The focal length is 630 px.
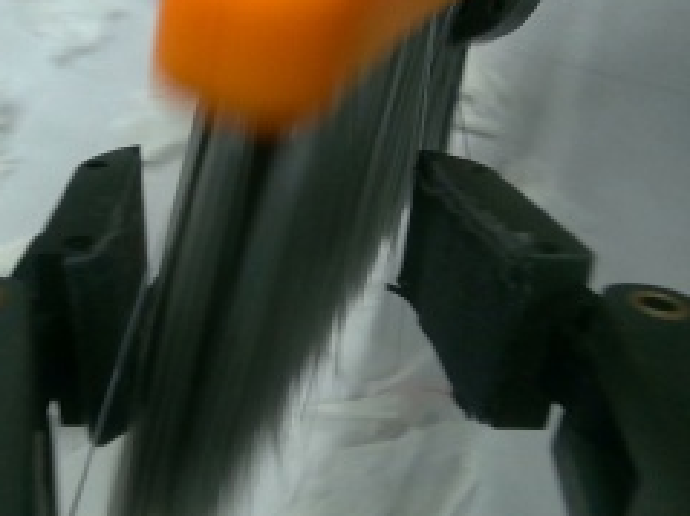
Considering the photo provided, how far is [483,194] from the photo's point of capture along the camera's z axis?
98mm

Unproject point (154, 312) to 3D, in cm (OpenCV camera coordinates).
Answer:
(-3.0, 0.9, 9.5)

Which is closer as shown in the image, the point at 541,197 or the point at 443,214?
the point at 443,214

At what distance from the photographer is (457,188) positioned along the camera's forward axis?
0.325 ft

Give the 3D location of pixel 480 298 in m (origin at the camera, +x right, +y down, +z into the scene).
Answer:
(0.018, 0.006, 0.091)

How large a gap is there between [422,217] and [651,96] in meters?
0.189

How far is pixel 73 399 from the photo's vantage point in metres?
0.083

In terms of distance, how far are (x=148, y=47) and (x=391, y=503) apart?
20.5 centimetres

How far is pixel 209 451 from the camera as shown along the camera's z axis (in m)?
0.113

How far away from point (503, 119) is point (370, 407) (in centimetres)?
12.3

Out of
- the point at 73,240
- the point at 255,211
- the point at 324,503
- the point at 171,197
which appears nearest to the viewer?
the point at 73,240

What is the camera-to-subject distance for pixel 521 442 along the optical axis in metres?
0.194

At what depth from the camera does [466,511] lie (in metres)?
0.184

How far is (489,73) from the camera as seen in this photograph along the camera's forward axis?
0.258 m

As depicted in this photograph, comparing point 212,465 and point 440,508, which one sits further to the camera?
point 440,508

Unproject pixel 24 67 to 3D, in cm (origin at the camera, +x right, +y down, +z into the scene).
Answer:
(-14.0, -8.4, 25.5)

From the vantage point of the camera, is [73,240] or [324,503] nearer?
[73,240]

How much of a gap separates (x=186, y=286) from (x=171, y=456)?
36 mm

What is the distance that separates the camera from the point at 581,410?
0.079 meters

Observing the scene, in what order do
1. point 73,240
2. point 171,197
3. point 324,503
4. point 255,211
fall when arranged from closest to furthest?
point 73,240 → point 255,211 → point 324,503 → point 171,197

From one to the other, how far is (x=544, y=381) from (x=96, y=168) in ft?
0.248

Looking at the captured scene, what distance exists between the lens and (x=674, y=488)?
60 millimetres

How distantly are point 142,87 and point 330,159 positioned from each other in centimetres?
16.9
